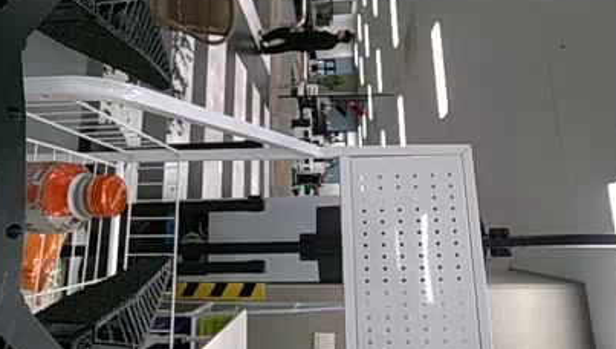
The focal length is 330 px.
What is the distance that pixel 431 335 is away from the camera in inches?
17.39

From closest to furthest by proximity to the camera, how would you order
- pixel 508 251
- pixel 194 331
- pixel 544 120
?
pixel 508 251
pixel 194 331
pixel 544 120

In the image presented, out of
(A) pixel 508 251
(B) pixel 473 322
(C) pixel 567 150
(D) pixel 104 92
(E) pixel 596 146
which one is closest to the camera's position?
(D) pixel 104 92

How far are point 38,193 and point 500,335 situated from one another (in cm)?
232.9

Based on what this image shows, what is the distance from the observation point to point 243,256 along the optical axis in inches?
83.53

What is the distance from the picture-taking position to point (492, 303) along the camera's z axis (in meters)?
1.962

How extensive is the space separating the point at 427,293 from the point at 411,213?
0.108 m

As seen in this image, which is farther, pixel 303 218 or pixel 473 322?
pixel 303 218

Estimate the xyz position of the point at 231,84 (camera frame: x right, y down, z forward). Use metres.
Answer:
(-0.960, -1.122, 4.123)

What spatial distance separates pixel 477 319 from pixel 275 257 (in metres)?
1.771

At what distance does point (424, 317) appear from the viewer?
1.476 ft

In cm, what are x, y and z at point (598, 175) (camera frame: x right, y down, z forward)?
(168.7, 0.4, 193.1)

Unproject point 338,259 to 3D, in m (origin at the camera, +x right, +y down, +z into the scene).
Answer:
(0.128, 0.357, 1.401)

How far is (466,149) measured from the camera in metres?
0.479

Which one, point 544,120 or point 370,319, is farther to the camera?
point 544,120

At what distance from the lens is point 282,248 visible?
4.518 ft

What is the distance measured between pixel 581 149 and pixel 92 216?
259.5 centimetres

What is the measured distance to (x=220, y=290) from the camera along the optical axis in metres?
2.084

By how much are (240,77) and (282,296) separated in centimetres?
334.0

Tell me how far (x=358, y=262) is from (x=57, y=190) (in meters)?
0.355

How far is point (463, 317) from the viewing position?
443 mm

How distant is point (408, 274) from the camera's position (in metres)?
0.455

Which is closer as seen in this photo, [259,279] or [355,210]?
[355,210]
